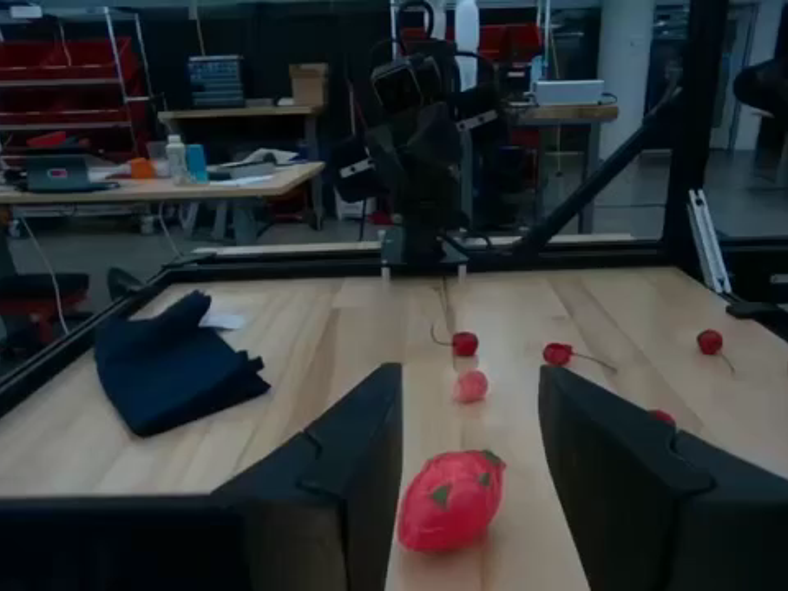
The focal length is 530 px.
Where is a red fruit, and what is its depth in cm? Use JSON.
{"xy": [450, 501], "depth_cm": 28.3}
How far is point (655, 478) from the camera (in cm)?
6.3
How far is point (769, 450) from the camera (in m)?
0.376
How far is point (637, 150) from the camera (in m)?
0.725
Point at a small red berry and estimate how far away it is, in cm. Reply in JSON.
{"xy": [710, 339], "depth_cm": 50.8}
